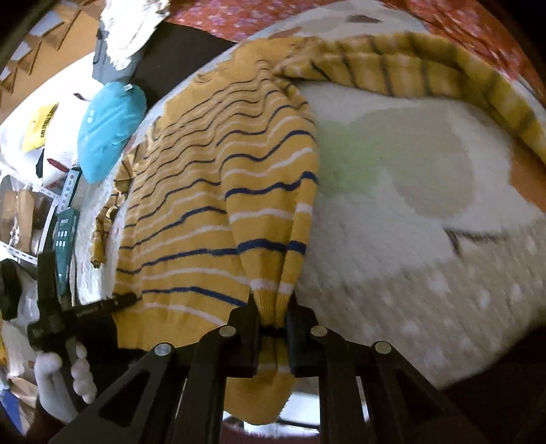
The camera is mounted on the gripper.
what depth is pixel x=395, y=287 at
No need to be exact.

120mm.

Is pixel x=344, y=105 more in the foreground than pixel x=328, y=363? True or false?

False.

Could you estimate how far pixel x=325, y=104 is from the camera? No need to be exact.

192mm.

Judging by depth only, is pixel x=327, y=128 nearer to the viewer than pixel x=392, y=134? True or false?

False.

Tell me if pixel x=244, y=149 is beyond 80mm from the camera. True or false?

True.

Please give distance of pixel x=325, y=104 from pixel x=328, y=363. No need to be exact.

232mm.

